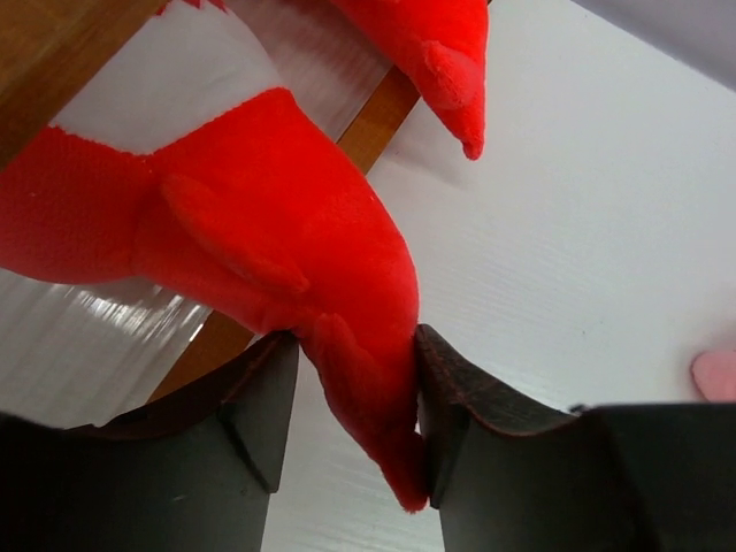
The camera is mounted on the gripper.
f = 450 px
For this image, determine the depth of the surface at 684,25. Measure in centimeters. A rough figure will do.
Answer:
The camera is 29 cm from the surface at 684,25.
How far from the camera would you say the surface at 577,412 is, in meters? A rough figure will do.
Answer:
Around 0.25 m.
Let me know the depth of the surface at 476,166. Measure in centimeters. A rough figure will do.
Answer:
25 cm, roughly.
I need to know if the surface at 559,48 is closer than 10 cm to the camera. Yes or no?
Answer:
No.
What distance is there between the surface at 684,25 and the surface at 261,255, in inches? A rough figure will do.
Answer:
Roughly 13 in.
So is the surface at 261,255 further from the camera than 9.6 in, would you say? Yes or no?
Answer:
No.
